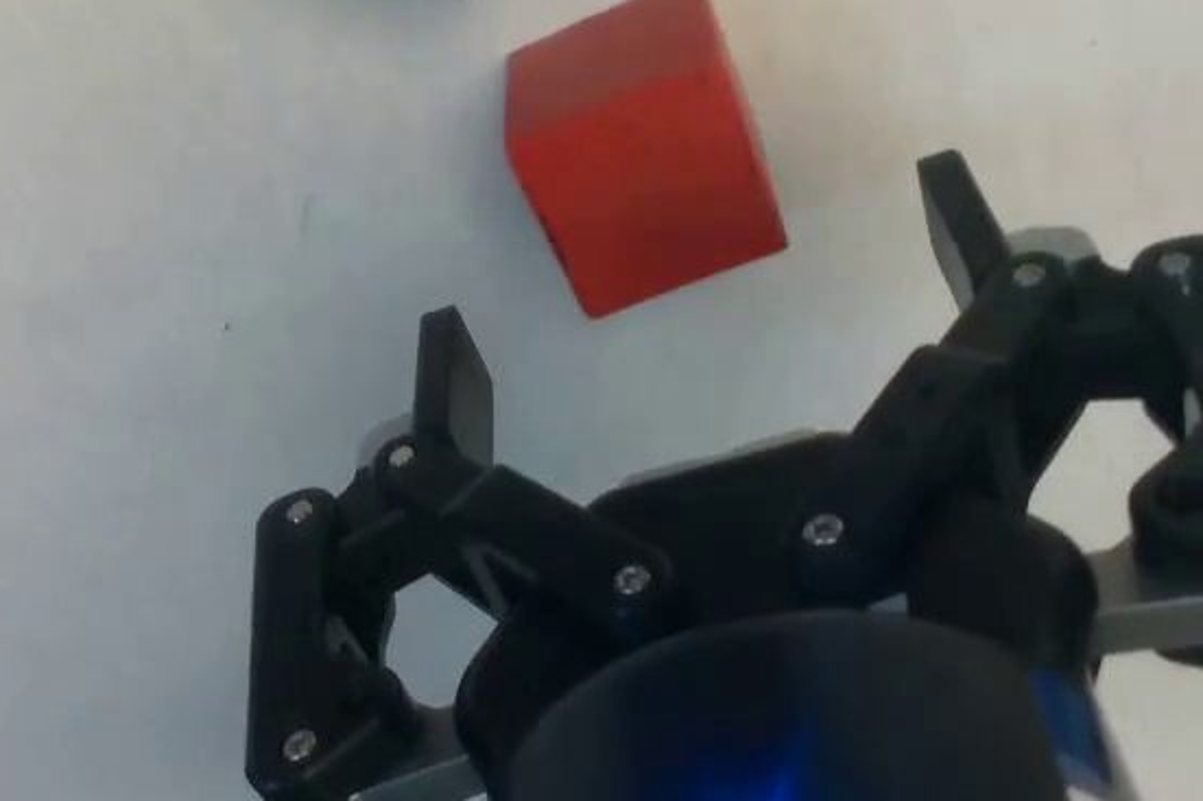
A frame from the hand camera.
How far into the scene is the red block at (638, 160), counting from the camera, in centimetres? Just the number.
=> 28.2
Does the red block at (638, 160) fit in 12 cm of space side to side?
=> yes
